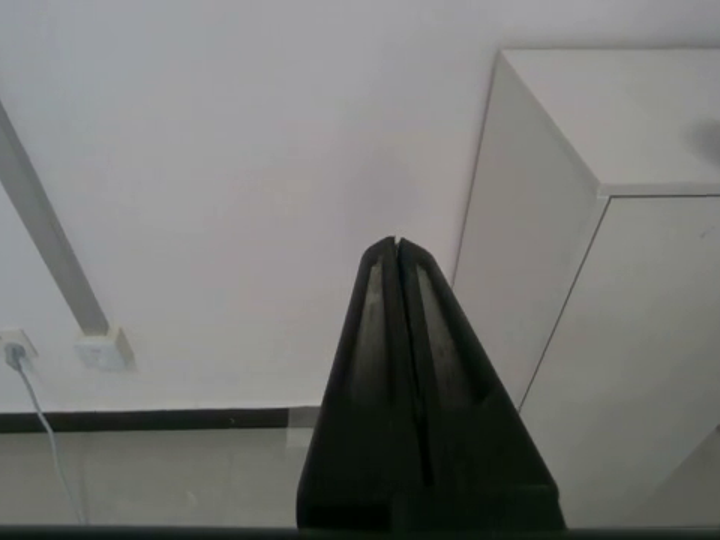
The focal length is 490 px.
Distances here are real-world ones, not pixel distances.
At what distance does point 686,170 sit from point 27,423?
1190 mm

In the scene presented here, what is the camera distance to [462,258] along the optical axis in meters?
0.72

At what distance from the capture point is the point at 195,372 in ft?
3.00

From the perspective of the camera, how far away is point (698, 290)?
40.8cm

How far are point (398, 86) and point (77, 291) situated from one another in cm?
56.2

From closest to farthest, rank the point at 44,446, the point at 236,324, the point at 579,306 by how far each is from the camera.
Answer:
the point at 579,306
the point at 236,324
the point at 44,446

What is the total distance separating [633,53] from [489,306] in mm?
319

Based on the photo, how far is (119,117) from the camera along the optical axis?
0.58 m

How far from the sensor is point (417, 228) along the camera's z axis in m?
0.71

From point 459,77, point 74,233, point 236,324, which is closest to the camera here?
point 459,77

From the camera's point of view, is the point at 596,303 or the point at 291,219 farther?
the point at 291,219

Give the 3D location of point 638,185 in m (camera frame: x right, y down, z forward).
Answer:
(0.188, -0.057, 0.333)

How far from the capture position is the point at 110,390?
0.94m

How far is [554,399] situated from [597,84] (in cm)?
31.3

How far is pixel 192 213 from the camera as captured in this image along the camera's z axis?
67.6cm

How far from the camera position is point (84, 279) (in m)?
0.74

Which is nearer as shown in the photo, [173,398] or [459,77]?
[459,77]

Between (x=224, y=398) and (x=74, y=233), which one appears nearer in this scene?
(x=74, y=233)

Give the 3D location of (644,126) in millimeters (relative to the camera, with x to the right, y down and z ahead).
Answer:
(230, -116, 400)

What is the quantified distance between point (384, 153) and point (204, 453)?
2.394ft

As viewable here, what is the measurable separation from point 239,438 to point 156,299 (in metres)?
0.39

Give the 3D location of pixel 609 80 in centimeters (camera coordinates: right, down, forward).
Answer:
(24.1, -18.3, 47.6)

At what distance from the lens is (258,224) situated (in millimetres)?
693
